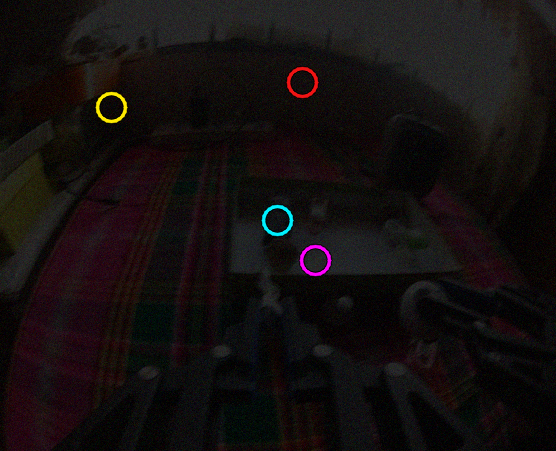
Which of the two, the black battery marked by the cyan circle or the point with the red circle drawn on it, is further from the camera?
point with the red circle drawn on it
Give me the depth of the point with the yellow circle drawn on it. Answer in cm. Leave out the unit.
41.4
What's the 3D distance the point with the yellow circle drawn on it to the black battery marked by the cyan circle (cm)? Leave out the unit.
51.9
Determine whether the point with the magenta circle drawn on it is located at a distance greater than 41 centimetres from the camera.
no
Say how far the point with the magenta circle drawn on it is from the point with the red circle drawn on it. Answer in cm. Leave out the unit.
47.5
